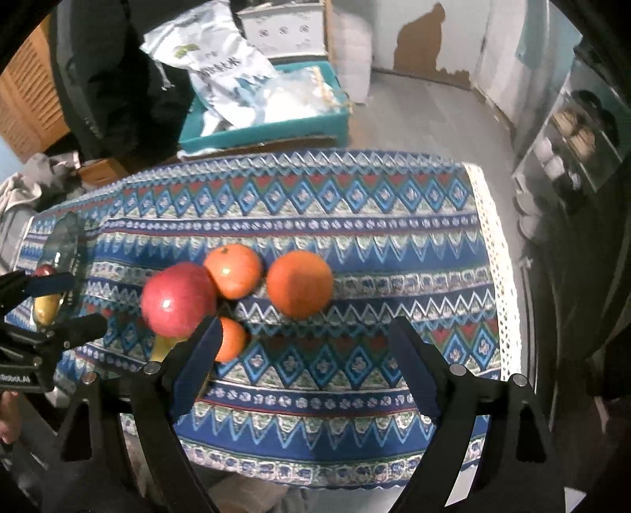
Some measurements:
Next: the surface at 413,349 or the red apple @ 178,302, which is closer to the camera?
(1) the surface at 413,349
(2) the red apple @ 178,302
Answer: (1)
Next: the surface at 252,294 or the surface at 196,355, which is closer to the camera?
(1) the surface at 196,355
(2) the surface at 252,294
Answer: (1)
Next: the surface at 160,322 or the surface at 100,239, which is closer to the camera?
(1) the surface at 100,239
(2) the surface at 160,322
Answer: (2)
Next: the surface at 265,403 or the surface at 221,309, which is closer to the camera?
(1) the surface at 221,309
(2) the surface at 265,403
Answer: (2)
